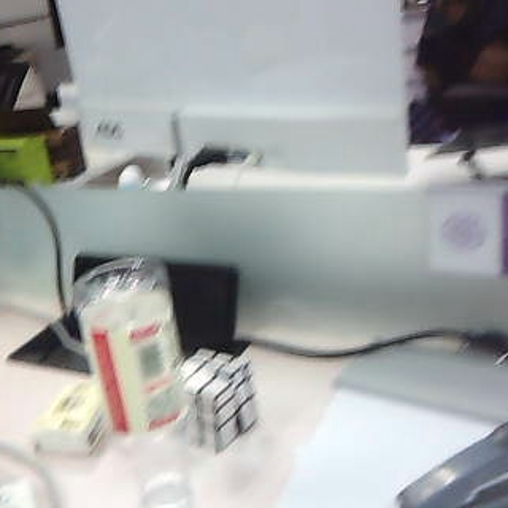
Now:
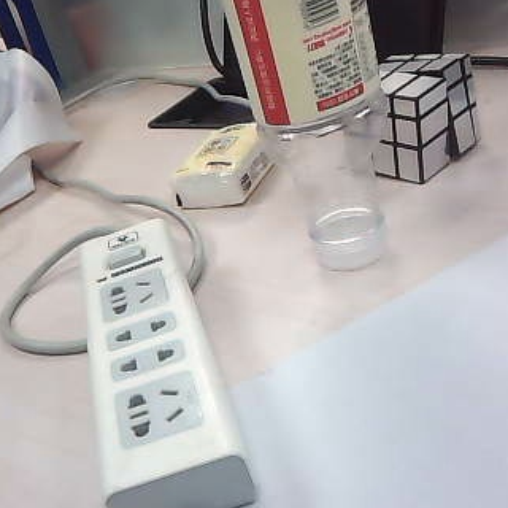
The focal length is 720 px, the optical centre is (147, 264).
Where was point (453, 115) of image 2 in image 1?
[239, 403]
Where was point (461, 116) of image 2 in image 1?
[245, 404]
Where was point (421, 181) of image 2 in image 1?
[218, 451]
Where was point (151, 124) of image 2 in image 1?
[9, 357]
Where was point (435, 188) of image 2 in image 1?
[227, 457]
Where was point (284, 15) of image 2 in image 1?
[129, 372]
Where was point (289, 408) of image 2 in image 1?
out of view
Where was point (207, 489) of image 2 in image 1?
out of view
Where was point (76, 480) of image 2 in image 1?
out of view
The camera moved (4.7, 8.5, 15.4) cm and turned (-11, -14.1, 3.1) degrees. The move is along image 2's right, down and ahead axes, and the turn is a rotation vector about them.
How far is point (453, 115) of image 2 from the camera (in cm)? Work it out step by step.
Same point in image 1: (239, 403)
Lens distortion: small
Without the rotation = (239, 403) rotated by (11, 14.1, -3.1) degrees = (430, 256)
Parallax in y = 256 − 115 = 141 px
Pixels from centre = 256 − 264 = -8 px
Depth = (focal length × move down − pixels from centre × move ahead) ÷ parallax = (720 × 8.5 − (-8) × 15.4) ÷ 141 = (6120 − (-123.2)) ÷ 141 = 6243.2 ÷ 141 = 44.3 cm
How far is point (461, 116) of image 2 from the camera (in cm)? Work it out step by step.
Same point in image 1: (245, 404)
Lens distortion: small
Without the rotation = (245, 404) rotated by (11, 14.1, -3.1) degrees = (437, 257)
Parallax in y = 257 − 116 = 141 px
Pixels from centre = 257 − 264 = -7 px
Depth = (focal length × move down − pixels from centre × move ahead) ÷ parallax = (720 × 8.5 − (-7) × 15.4) ÷ 141 = (6120 − (-107.8)) ÷ 141 = 6227.8 ÷ 141 = 44.2 cm
